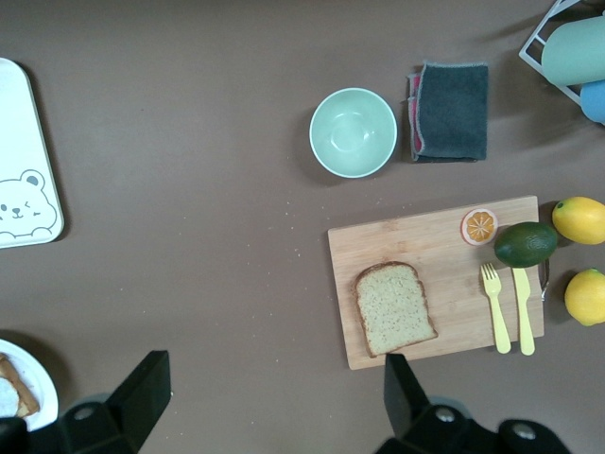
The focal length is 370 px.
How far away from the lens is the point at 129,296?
0.583m

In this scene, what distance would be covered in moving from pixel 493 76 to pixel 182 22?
46.0 centimetres

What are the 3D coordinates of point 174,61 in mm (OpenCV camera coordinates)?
(-189, -242, 525)

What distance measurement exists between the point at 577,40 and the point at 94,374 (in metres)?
0.852

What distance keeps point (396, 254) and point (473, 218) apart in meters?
0.130

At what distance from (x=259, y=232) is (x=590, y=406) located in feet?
2.132

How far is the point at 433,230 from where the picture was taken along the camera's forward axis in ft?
1.856

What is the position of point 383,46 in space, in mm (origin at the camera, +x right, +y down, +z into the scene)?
(114, -264, 529)

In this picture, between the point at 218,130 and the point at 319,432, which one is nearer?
the point at 218,130

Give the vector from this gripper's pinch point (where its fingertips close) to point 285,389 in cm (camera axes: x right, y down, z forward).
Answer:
(-2.3, 21.2, 45.3)

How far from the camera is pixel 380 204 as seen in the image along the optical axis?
22.37 inches

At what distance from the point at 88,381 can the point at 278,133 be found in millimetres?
516

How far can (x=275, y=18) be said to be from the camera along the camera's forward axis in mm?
519

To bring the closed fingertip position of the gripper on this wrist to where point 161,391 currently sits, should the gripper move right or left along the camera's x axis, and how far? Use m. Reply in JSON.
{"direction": "left", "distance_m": 0.045}

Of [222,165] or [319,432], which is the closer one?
[222,165]

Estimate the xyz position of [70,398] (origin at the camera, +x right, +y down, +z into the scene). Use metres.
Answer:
(-0.395, 0.287, 0.611)

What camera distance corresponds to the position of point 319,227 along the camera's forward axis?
0.572 metres

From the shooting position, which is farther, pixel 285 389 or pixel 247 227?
pixel 285 389

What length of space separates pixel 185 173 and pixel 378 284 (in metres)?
0.337

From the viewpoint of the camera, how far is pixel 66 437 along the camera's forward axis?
0.312ft

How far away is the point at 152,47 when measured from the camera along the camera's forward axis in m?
0.521

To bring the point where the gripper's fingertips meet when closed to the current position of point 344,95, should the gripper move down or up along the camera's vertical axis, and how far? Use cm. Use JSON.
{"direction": "up", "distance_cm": 24.0}

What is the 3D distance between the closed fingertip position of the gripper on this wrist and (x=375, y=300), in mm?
418

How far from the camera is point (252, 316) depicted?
0.593m

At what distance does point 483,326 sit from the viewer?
1.955 feet
